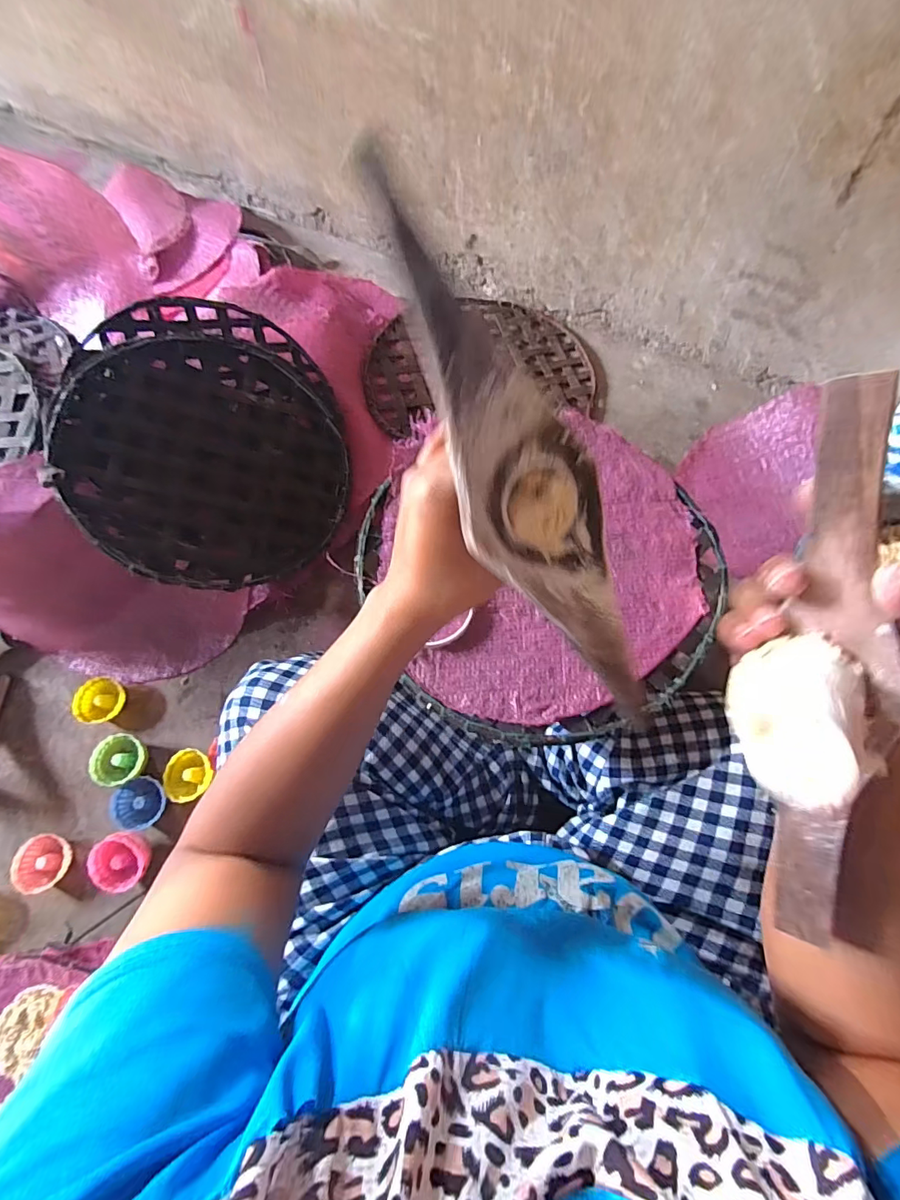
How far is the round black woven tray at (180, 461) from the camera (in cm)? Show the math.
Edge pixels: (45, 459), (349, 459)
Real span ~ 41.5 cm
Apparent span = 349 - 45 = 304 px
Focal length ~ 470 px
Depth = focal length * real span / apparent span = 470 * 41.5 / 304 = 64.2 cm
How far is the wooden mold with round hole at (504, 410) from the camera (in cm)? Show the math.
Edge pixels: (363, 137), (644, 723)
Real span ~ 29.8 cm
Apparent span = sqrt((644 - 363)**2 + (723 - 137)**2) = 650 px
Depth = focal length * real span / apparent span = 470 * 29.8 / 650 = 21.5 cm
